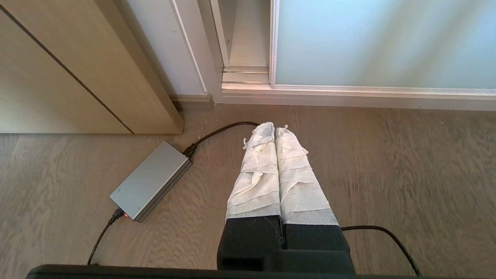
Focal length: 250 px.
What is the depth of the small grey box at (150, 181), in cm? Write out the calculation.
True span: about 20.7 cm
Endpoints: (123, 210), (179, 152)
Span in the image = sqrt((179 - 123)^2 + (210 - 152)^2) = 81 px
Distance = focal length * true span / span in the image = 250 * 20.7 / 81 = 63.9 cm
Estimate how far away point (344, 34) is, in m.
0.591
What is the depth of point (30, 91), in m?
0.586
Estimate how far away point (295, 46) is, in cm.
63.3
